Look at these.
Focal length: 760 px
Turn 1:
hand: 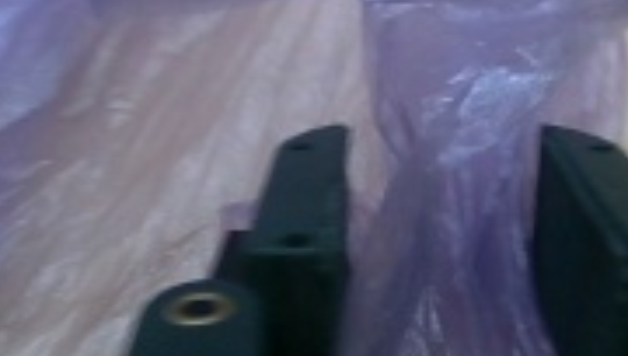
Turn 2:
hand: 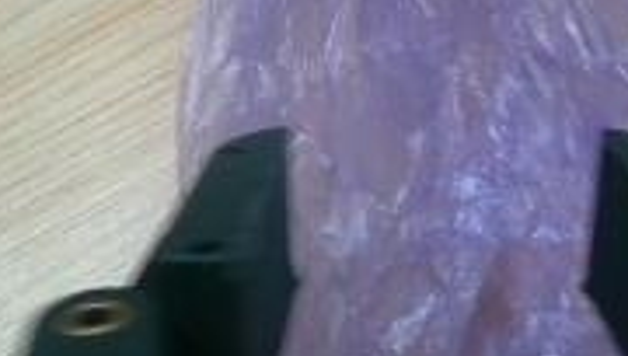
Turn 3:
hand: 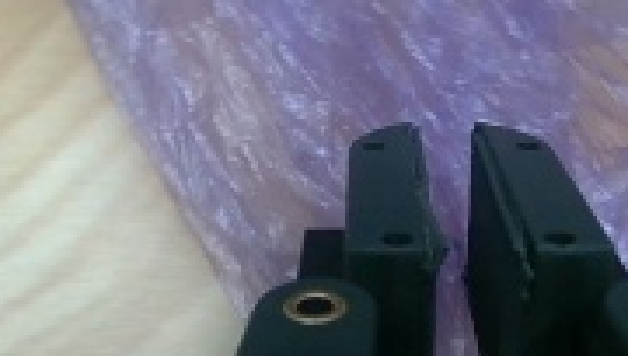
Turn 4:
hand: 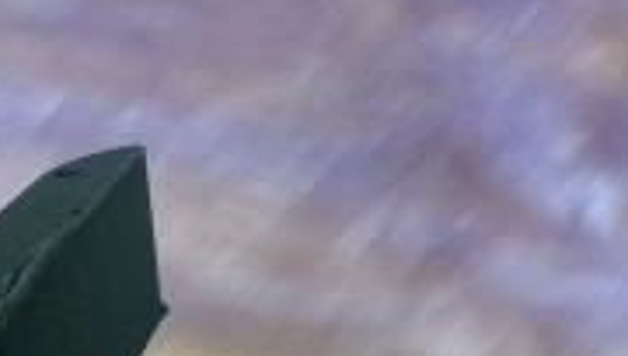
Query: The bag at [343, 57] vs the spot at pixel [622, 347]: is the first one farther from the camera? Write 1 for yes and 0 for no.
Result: 1
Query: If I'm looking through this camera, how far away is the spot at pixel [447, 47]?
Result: 191 mm
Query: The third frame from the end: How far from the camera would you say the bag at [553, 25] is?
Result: 182 mm
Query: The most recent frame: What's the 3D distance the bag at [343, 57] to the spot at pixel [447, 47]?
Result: 27 mm
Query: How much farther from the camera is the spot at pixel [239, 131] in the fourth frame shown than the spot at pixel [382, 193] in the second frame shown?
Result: 26 mm
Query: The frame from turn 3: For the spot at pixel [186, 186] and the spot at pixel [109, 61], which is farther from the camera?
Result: the spot at pixel [109, 61]
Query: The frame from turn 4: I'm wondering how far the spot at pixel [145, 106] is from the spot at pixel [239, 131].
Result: 24 mm
